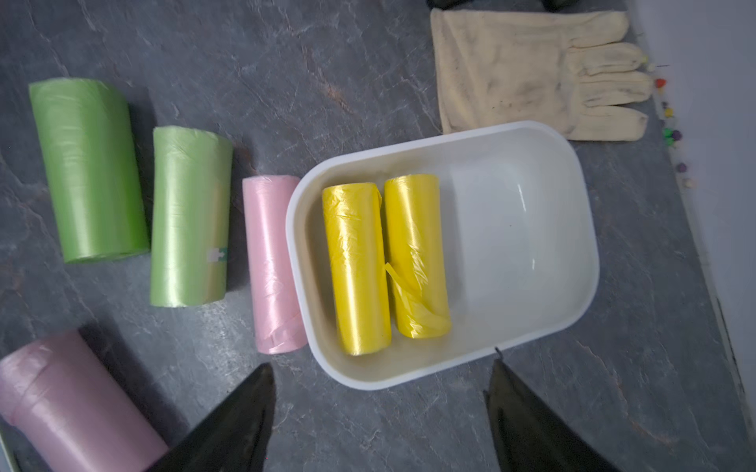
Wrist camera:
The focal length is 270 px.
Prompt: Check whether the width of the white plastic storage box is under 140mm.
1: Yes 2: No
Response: 2: No

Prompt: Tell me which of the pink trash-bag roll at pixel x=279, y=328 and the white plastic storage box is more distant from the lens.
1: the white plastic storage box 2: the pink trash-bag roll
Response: 1: the white plastic storage box

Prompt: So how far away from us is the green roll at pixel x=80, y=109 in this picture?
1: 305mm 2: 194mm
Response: 2: 194mm

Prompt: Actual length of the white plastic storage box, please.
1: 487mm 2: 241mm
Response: 2: 241mm

